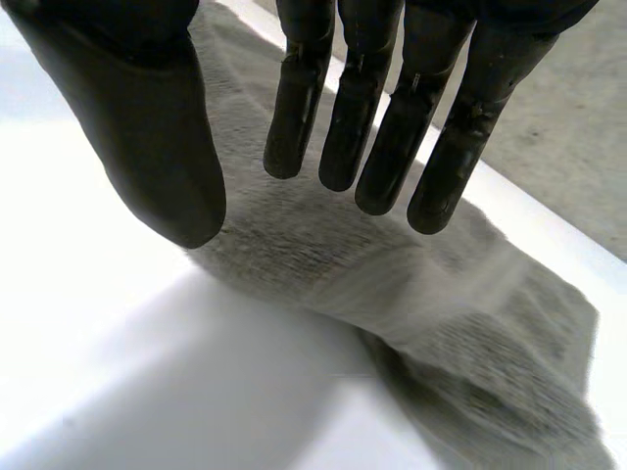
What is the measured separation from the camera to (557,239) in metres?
0.550

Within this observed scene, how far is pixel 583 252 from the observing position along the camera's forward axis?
548 millimetres

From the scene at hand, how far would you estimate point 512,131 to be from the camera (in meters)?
0.614

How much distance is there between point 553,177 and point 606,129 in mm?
92

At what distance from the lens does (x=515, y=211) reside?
565mm

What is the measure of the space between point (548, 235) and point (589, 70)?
0.786ft

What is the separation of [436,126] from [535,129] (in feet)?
0.506

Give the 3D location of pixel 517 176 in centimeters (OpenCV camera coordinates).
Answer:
(33.9, -9.0, 62.5)

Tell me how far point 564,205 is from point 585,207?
1.05 inches

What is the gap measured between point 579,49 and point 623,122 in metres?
0.120

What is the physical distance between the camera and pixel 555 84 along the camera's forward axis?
0.565 m

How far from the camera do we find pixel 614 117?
0.537 metres

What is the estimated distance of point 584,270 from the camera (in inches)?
20.20

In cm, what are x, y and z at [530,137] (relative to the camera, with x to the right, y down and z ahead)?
(34.6, -14.8, 60.1)

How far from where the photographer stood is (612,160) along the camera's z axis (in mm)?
550

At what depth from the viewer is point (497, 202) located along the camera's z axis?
22.35 inches

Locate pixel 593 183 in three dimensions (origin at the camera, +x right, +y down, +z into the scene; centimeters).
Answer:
(42.2, -7.2, 57.0)

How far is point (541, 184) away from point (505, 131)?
0.335ft
